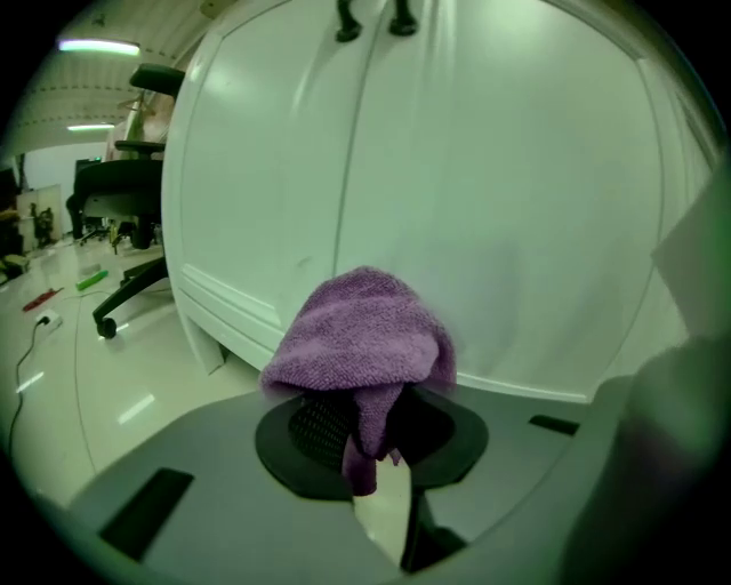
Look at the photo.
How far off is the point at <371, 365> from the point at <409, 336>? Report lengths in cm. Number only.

2.5

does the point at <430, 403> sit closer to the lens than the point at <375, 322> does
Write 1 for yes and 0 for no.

1

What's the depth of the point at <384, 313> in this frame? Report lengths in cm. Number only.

8.4

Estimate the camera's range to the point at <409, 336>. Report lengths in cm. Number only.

8.4

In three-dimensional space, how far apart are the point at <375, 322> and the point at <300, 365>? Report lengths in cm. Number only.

4.0

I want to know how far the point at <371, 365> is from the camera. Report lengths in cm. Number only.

7.1

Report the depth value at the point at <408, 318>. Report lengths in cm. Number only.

8.7

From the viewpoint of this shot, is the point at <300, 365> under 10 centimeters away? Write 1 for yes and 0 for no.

1

